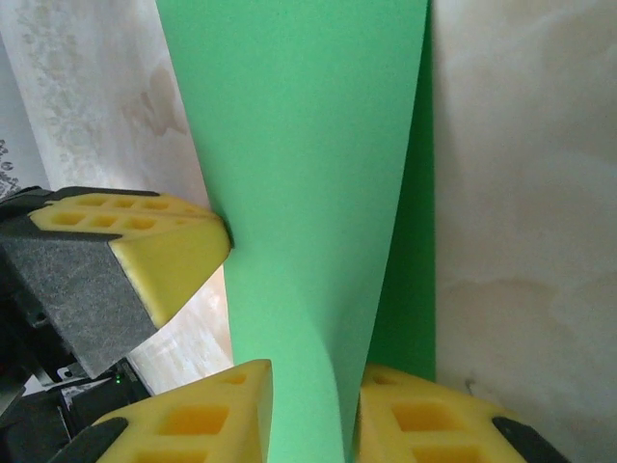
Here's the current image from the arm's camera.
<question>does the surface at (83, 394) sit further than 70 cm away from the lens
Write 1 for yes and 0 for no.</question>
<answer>0</answer>
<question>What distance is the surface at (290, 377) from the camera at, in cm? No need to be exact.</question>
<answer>Looks like 14 cm.</answer>
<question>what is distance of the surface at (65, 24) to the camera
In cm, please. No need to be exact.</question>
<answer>25 cm from the camera.</answer>
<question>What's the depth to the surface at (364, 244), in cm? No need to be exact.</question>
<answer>9 cm.</answer>
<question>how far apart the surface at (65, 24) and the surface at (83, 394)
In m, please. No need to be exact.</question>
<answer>~0.38 m</answer>
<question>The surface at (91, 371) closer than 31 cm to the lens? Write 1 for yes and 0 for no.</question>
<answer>1</answer>
